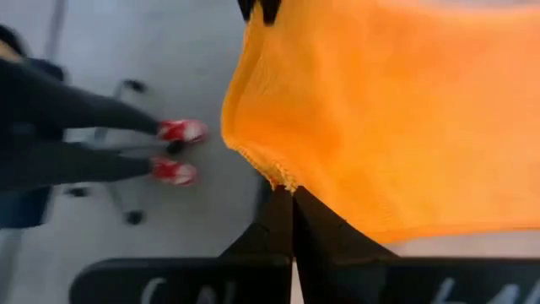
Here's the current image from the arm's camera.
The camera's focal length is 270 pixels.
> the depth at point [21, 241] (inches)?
57.1 in
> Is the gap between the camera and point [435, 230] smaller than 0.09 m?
no
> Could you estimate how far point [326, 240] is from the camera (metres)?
0.065 m
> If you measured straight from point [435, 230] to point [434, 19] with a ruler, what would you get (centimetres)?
15.7 cm
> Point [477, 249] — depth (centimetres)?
19.3 cm
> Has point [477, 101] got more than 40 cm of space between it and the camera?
no
